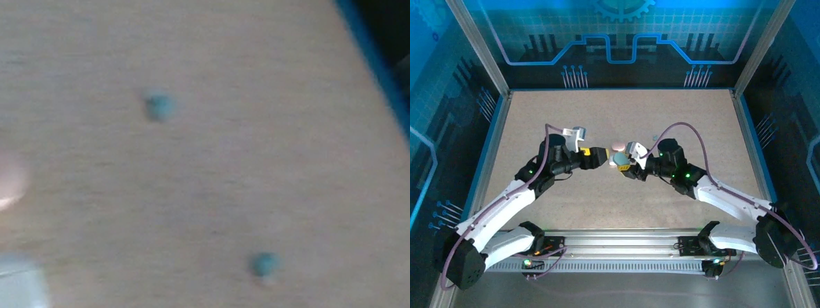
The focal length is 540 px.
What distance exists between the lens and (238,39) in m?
0.569

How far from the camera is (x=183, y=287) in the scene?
36.8 cm

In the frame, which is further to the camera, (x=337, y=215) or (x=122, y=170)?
(x=337, y=215)

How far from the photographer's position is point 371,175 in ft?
1.973

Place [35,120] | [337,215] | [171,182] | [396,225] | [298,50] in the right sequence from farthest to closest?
[298,50]
[396,225]
[337,215]
[171,182]
[35,120]

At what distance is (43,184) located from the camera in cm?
34.6

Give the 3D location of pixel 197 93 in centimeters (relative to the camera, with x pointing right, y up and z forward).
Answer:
(-0.6, 5.1, 48.4)

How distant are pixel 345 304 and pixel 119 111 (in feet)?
0.833

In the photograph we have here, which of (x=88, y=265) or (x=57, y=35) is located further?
(x=57, y=35)

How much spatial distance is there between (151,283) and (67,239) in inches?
2.46

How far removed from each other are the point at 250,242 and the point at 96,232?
13.4 cm

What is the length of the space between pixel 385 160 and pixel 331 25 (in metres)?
0.201

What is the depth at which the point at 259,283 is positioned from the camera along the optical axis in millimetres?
412

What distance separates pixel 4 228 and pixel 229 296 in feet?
0.535

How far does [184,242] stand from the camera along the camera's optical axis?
390mm

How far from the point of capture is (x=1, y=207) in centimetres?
30.9

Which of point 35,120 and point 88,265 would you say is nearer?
point 88,265

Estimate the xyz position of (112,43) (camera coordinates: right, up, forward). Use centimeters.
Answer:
(-7.3, 8.6, 45.0)

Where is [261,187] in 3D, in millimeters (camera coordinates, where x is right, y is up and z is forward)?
(50, -30, 473)

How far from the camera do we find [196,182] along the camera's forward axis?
0.427 metres

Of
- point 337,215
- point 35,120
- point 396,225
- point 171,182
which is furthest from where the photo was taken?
point 396,225

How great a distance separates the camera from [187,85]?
48.2cm

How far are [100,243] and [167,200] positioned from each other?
6.9 centimetres
